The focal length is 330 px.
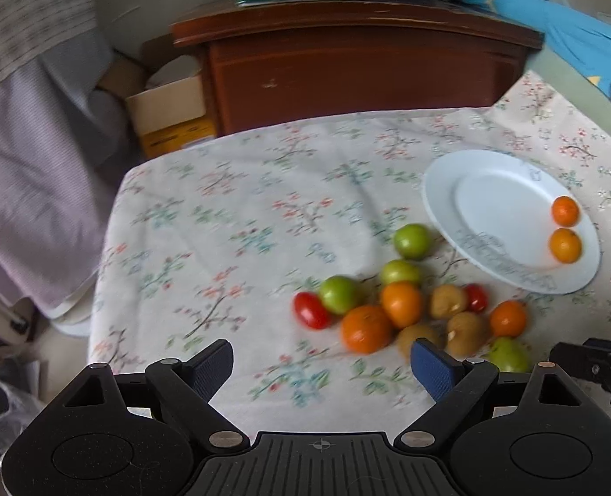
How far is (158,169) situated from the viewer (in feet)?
1.18

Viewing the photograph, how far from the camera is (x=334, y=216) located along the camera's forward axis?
295mm

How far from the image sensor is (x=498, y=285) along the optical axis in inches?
9.20

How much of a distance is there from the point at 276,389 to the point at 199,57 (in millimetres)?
344

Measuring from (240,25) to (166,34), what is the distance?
1.520ft

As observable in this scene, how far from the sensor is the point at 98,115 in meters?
0.39

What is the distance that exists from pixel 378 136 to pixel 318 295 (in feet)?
0.78

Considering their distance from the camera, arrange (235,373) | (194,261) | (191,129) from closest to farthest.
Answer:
(235,373), (194,261), (191,129)

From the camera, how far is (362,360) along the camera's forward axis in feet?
0.68

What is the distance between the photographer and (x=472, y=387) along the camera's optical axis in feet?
0.26

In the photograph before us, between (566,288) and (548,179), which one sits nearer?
(566,288)

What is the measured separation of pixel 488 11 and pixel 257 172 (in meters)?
0.47

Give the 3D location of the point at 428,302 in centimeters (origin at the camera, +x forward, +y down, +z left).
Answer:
(21.8, 3.8, -8.7)

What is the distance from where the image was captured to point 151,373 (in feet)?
0.30

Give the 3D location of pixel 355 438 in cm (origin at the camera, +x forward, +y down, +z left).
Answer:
(5.6, 3.8, -1.0)

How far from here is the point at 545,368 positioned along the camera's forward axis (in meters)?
0.08

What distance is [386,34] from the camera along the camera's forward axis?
1.044 ft

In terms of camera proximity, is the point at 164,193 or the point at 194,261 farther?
the point at 164,193

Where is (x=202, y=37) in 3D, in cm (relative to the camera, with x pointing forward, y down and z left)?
(27.8, -22.0, 10.9)

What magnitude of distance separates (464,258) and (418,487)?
24.9 centimetres

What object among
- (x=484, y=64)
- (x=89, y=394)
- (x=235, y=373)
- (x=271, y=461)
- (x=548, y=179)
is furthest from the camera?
(x=484, y=64)

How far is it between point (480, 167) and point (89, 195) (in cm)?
54.3

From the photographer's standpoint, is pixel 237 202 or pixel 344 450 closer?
pixel 344 450
